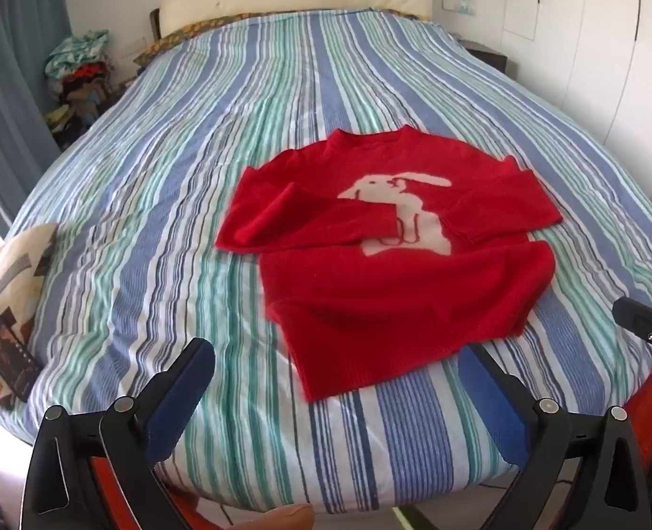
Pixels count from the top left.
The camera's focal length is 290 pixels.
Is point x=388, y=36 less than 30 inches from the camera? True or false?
false
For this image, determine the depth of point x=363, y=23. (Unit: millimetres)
1125 millimetres
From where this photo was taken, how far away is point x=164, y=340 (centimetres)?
28.7 centimetres
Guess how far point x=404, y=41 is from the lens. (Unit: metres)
1.074 metres
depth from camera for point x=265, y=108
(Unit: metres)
0.643 metres
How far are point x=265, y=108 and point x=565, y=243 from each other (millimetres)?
699 millimetres
